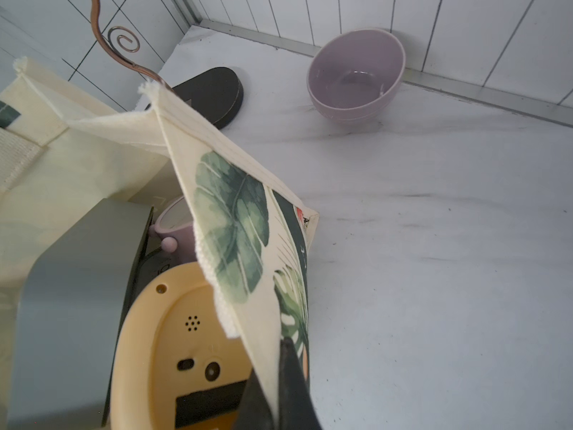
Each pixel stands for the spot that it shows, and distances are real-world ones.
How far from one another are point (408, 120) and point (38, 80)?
1.193 feet

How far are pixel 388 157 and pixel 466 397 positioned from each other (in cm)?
24.8

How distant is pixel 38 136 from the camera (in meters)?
0.151

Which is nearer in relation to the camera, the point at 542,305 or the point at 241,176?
the point at 241,176

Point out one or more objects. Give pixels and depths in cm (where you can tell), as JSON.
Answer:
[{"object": "yellow clock", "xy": [165, 335]}, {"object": "lilac bowl", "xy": [356, 74], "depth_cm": 34.2}]

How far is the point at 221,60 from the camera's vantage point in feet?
1.553

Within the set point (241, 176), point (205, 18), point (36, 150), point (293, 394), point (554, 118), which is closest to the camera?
point (293, 394)

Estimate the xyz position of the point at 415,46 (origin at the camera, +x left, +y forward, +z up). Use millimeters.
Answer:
(-173, 331, 212)

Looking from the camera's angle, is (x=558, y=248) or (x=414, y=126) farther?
(x=414, y=126)

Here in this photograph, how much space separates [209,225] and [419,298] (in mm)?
268

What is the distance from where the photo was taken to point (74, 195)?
0.193 meters

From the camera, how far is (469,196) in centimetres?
28.0

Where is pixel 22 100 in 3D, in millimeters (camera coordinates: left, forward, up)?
(154, 134, 62)

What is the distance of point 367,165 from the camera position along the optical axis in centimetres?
32.5

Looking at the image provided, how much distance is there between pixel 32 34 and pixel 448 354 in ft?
2.376

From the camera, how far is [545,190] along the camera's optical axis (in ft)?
0.860

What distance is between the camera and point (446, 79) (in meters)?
0.334

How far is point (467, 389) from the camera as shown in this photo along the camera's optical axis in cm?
23.3
